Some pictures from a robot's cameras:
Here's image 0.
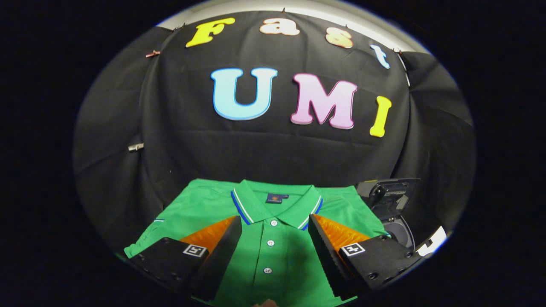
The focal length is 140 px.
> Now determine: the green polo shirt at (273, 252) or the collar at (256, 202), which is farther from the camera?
the collar
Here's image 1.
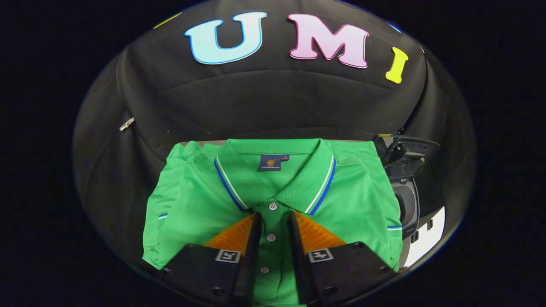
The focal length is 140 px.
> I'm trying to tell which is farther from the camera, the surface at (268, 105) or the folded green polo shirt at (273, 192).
the surface at (268, 105)
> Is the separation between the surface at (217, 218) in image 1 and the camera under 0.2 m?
yes
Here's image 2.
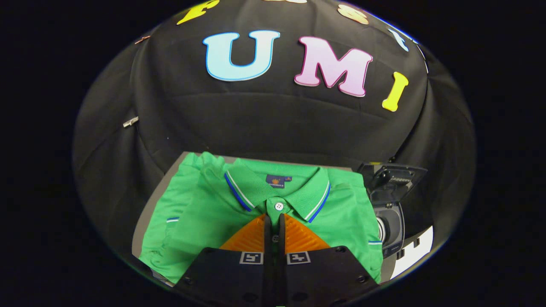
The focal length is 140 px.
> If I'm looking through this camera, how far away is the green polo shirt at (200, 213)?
0.143 m
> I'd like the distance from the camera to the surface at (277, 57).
0.440 m
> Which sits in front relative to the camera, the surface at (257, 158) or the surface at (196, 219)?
the surface at (196, 219)
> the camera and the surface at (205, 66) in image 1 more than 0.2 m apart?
yes
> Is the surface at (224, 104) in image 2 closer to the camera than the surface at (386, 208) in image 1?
no
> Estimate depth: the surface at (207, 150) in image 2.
0.781 m
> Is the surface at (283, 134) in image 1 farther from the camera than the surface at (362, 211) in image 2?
yes
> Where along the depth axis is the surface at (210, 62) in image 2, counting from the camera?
0.413 m
